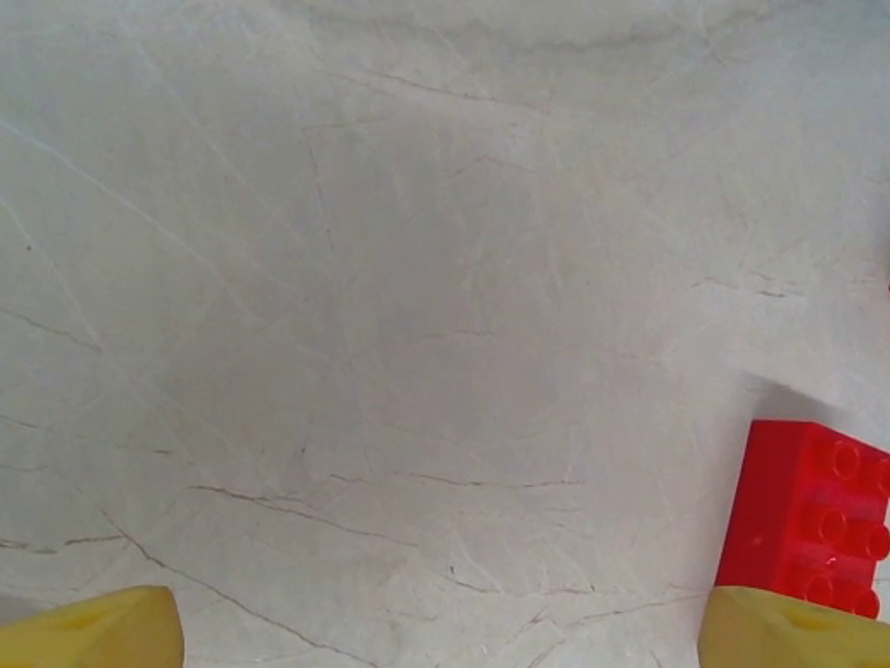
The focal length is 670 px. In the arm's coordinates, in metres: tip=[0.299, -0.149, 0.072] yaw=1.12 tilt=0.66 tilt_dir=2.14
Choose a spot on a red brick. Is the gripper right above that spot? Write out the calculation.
Red brick: pixel (808, 515)
Going straight down, the gripper lands at: (344, 559)
Offset right in the image ≈ 0.107 m
Offset up in the image ≈ 0.005 m
Image right, in the arm's axes = (cos(yaw), sin(yaw)) = (cos(1.12), sin(1.12)) = (0.436, 0.900)
Image up, in the arm's axes = (-sin(yaw), cos(yaw)) = (-0.900, 0.436)
Move = offset right × image right + offset up × image up = 0.107 × (0.436, 0.900) + 0.005 × (-0.900, 0.436) = (0.042, 0.098) m
Target = tip + move = (0.299, -0.149) + (0.042, 0.098) = (0.341, -0.051) m
Distance to move = √(0.042² + 0.098²) = 0.107 m
Lined up (within 0.02 m)? 0.107 ≥ 0.02, so no
